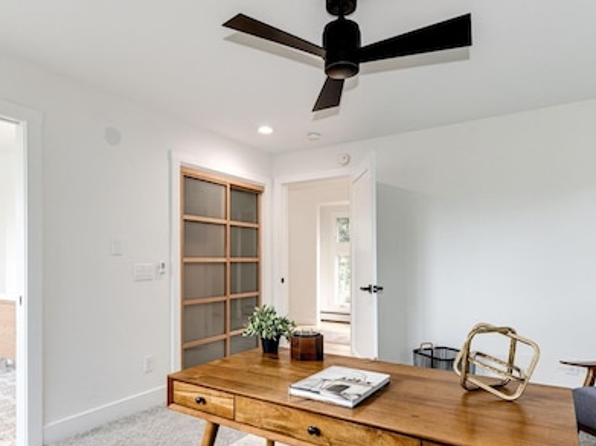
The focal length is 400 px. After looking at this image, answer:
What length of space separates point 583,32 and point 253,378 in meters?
2.49

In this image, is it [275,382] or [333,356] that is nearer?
[275,382]

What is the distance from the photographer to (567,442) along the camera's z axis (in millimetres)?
982

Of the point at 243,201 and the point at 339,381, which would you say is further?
the point at 243,201

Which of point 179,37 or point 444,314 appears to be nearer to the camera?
point 179,37

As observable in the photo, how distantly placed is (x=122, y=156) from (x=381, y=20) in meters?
2.11

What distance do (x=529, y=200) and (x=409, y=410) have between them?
275cm

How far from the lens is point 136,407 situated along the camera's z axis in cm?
306

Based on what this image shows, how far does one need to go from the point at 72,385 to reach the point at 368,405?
7.64 feet

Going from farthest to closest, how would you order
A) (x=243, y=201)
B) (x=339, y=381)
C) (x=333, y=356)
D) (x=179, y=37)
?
(x=243, y=201) → (x=179, y=37) → (x=333, y=356) → (x=339, y=381)

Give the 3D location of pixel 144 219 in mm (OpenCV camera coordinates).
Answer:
(-1232, -8, 3266)

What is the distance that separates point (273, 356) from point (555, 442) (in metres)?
1.26

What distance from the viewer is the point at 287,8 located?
206cm

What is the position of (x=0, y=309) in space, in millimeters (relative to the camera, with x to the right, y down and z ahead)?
(-3048, 912, 4131)

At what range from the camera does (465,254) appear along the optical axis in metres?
3.55

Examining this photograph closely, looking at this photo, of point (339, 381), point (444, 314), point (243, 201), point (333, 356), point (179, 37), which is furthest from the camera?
point (243, 201)

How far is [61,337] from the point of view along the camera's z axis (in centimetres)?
266

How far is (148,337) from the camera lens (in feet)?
10.5

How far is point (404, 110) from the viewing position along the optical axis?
11.1ft

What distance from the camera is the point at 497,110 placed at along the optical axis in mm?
3371

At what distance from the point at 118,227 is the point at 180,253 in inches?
24.4

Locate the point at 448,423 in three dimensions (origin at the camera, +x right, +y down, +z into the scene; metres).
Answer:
(0.45, 0.60, 1.11)

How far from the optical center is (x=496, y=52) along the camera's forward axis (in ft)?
8.06
